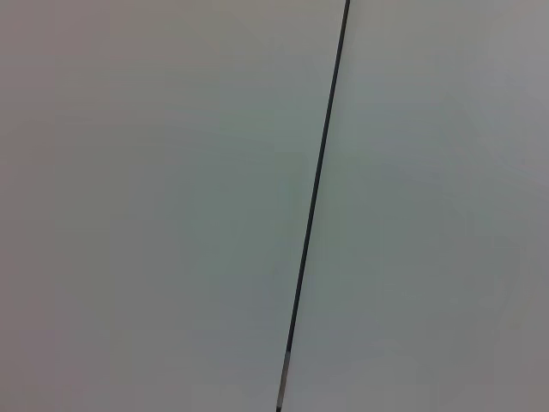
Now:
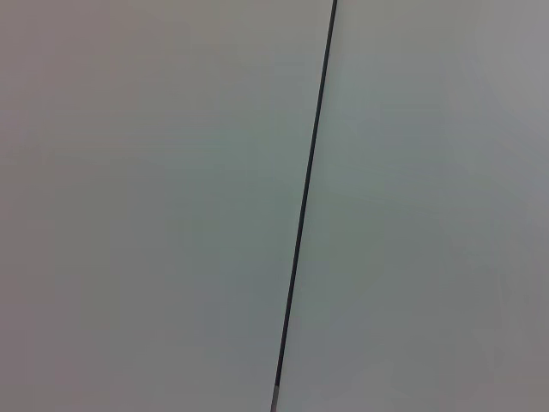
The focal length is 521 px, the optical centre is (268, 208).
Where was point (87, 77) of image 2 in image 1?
[93, 19]
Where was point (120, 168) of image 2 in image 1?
[127, 117]
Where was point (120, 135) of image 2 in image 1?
[127, 81]
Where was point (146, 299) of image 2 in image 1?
[154, 254]
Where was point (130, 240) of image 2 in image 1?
[138, 193]
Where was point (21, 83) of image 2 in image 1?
[23, 25]
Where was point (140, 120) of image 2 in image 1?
[148, 66]
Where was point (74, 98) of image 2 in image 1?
[78, 41]
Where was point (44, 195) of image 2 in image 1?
[47, 143]
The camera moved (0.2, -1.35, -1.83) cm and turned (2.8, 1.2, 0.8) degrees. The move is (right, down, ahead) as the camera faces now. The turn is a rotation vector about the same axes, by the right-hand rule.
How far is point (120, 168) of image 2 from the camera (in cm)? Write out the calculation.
Match in image 1: (127, 117)
Lens distortion: small
With the camera's turn undone = (127, 117) rotated by (-2.8, -1.2, -0.8) degrees = (115, 145)
Disparity in y = 145 - 168 = -23 px
Pixels from centre = 145 - 208 = -63 px
Depth = (focal length * move down - pixels from centre * move ahead) / disparity = (521 * (-1.35) - (-63) * (-1.83)) / (-23) = (-703.35 - 115.29) / (-23) = -818.64 / (-23) = 35.6 cm
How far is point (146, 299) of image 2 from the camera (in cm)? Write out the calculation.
Match in image 1: (154, 254)
Lens distortion: small
With the camera's turn undone = (154, 254) rotated by (-2.8, -1.2, -0.8) degrees = (143, 282)
Disparity in y = 282 - 299 = -17 px
Pixels from centre = 282 - 208 = 74 px
Depth = (focal length * move down - pixels from centre * move ahead) / disparity = (521 * (-1.35) - 74 * (-1.83)) / (-17) = (-703.35 - (-135.42)) / (-17) = -567.93 / (-17) = 33.4 cm
